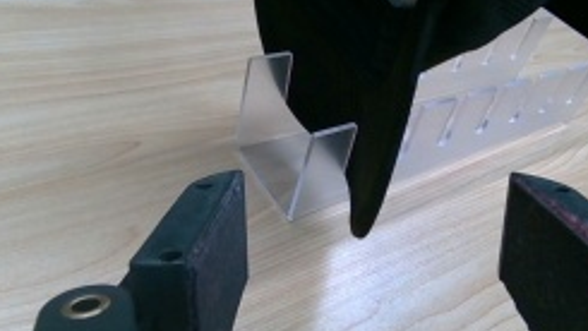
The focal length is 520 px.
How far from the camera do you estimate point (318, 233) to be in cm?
29.8

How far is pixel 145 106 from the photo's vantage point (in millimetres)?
344

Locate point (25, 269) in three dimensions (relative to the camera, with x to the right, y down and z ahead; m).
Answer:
(-0.124, 0.049, 0.247)

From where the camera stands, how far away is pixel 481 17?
0.151m

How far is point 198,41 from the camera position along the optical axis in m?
0.411

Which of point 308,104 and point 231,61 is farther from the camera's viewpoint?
point 231,61

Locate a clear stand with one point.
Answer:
(303, 152)

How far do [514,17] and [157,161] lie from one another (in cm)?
22.1

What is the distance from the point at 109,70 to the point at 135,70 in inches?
0.67

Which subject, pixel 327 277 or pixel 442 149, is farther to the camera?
pixel 442 149

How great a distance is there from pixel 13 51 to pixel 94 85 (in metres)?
0.060

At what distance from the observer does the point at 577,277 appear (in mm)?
76

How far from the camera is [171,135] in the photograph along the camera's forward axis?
0.330m

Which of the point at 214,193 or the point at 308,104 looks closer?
the point at 214,193

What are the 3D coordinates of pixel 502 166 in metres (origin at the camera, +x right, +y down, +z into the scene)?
(0.155, 0.001, 0.378)

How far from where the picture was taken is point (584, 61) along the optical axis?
1.794 ft

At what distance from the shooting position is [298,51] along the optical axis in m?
0.293

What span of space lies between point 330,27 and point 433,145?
11.5 centimetres
